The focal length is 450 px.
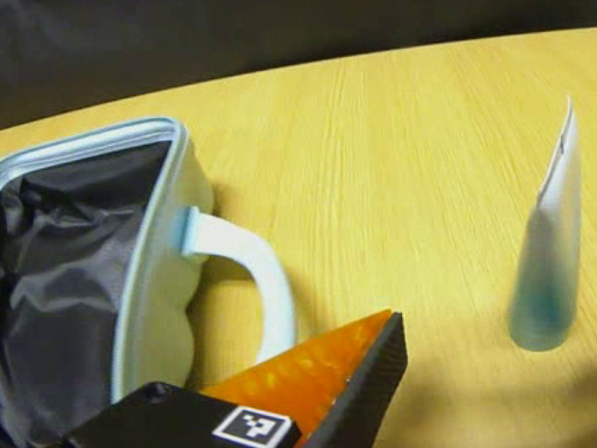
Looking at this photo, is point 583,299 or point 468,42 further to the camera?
point 468,42

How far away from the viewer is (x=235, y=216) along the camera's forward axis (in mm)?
316

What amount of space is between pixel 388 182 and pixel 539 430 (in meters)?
0.198

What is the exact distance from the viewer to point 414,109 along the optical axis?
1.145 ft

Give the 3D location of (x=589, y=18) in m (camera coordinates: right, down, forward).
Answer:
(0.311, -0.264, 0.362)

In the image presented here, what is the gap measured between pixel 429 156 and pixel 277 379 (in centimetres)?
23.0

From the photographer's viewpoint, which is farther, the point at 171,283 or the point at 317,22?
the point at 317,22

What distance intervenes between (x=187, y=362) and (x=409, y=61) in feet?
1.211

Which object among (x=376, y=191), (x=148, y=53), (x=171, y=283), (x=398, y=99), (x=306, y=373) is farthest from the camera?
(x=148, y=53)

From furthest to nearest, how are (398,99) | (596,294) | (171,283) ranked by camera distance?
1. (398,99)
2. (171,283)
3. (596,294)

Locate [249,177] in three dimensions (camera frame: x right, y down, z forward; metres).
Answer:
(-0.039, -0.038, 0.346)

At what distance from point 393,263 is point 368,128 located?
151mm

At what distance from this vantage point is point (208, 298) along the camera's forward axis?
0.280 metres

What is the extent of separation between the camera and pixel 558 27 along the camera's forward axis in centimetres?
38.0

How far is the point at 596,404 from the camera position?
0.496 feet

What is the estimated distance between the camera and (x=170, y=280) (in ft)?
0.786

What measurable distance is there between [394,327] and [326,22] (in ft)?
1.281

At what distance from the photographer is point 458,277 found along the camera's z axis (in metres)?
0.223

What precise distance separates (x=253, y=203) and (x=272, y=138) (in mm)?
84

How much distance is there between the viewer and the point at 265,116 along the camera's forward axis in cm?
40.4

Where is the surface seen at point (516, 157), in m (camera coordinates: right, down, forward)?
(0.149, -0.050, 0.271)

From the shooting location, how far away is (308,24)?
0.427 m
